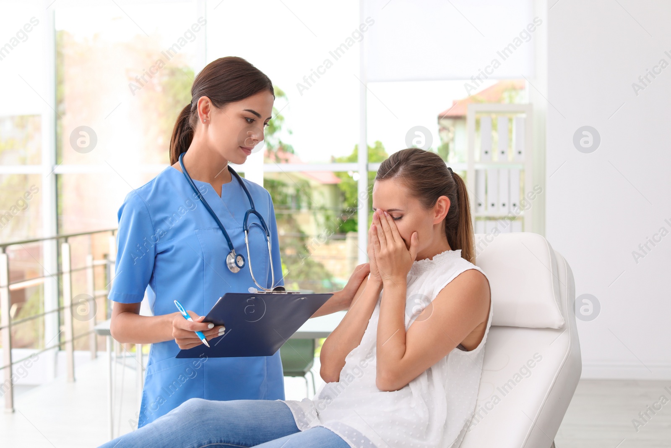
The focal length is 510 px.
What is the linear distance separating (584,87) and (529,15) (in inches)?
30.6

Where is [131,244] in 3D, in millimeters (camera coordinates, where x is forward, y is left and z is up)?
(1198, 480, -49)

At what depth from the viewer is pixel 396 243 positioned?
3.88 feet

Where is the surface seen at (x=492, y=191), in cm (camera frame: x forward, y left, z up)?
(338, -104, 21)

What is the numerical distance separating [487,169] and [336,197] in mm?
1169

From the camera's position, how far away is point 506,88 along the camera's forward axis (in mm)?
3787

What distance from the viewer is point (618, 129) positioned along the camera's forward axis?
325 cm

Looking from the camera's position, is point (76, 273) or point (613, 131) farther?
point (76, 273)

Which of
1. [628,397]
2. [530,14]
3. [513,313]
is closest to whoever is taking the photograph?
[513,313]

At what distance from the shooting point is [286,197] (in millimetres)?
4020

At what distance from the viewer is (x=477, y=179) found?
3422 mm

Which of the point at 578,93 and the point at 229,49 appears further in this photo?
the point at 229,49

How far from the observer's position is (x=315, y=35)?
3.88m

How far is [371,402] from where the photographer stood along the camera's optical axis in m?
1.11

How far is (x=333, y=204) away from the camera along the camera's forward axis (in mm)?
3982

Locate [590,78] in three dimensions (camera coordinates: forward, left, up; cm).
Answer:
(327, -164, 93)

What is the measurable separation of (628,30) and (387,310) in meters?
3.07

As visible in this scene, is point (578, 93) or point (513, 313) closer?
point (513, 313)

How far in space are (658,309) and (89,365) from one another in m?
3.98

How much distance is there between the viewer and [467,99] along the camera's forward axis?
12.5 ft

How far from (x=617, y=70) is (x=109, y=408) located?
3.52m

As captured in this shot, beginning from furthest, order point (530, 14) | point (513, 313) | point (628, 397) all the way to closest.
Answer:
1. point (530, 14)
2. point (628, 397)
3. point (513, 313)

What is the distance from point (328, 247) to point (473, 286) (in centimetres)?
291
